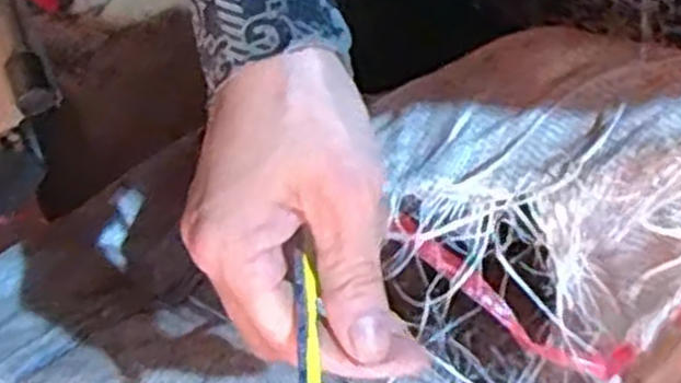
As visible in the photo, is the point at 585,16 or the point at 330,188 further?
the point at 585,16

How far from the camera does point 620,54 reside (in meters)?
0.348

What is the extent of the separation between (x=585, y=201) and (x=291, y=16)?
4.67 inches

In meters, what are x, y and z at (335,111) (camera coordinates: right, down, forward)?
(-0.002, -0.027, 0.286)

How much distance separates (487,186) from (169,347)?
24.1cm

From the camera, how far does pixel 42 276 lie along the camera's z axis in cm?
60.8

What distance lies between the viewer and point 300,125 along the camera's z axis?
11.13 inches

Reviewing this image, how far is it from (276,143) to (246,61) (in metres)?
0.030

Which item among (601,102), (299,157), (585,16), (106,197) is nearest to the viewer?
(299,157)

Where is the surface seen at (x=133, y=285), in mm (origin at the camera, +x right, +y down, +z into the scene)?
(-147, 66, 609)

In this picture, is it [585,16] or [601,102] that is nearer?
[601,102]

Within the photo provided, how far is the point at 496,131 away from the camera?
34.6 cm

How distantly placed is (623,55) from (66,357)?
342 millimetres

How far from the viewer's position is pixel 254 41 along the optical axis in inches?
11.21

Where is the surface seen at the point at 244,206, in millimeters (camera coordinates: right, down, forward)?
(-32, 5, 283)

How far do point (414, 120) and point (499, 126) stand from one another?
0.039 meters

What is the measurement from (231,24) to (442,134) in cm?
10.9

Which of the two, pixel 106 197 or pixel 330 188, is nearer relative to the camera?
pixel 330 188

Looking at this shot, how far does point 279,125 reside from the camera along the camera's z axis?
11.08 inches

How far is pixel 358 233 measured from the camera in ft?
0.950

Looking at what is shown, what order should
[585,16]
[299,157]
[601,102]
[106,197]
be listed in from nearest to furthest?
[299,157] → [601,102] → [585,16] → [106,197]

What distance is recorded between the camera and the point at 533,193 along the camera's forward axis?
0.320 meters

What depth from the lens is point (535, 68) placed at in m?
0.364
